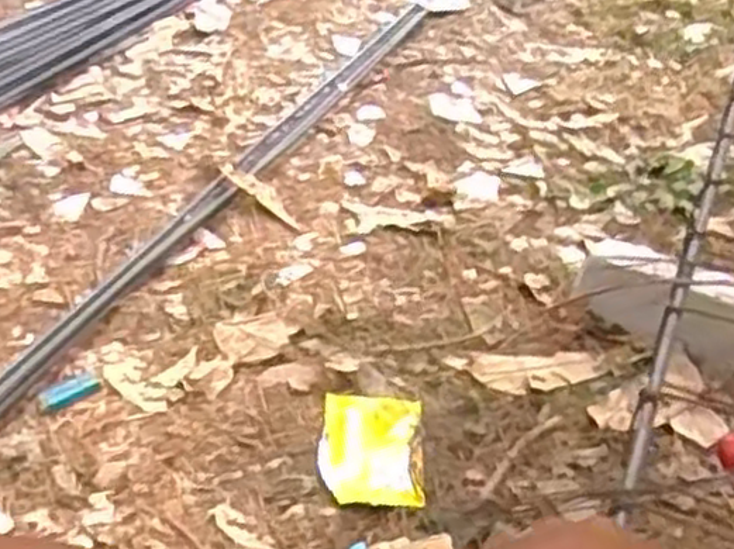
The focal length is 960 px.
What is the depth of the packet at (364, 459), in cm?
93.8
